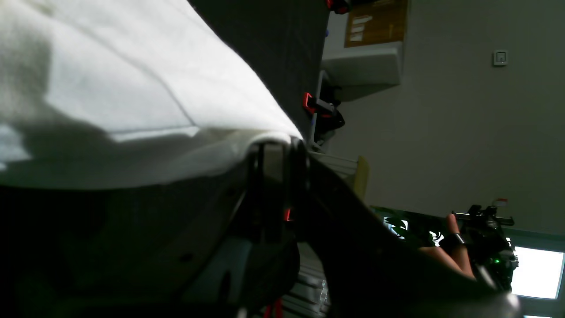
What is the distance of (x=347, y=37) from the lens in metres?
1.748

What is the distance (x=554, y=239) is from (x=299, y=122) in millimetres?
1728

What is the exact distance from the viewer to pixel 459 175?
152.8 centimetres

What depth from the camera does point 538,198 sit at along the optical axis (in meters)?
1.332

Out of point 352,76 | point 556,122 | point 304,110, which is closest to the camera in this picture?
point 304,110

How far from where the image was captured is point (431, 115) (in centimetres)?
164.7

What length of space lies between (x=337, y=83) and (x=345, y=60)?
0.293m

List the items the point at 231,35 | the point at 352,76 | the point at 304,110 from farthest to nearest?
1. the point at 352,76
2. the point at 304,110
3. the point at 231,35

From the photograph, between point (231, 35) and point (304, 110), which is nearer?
point (231, 35)

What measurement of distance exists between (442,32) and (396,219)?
1322 millimetres

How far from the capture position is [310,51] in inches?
20.23

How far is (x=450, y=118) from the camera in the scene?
159.1 centimetres

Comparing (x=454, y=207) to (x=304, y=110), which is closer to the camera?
(x=304, y=110)

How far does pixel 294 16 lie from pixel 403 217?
62.41 inches

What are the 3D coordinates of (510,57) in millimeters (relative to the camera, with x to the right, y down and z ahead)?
(1390, -621, 1454)

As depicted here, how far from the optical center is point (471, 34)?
1564 millimetres

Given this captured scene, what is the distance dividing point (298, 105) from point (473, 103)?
159.9 cm

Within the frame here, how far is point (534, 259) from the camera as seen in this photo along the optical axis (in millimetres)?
1362

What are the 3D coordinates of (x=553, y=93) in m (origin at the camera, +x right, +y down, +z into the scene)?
(1.535, -0.373, 1.345)

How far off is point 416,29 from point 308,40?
1.686 m

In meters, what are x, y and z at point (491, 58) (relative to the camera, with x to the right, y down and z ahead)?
(1.310, -0.631, 1.501)

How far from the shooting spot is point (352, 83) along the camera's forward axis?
196.9 cm
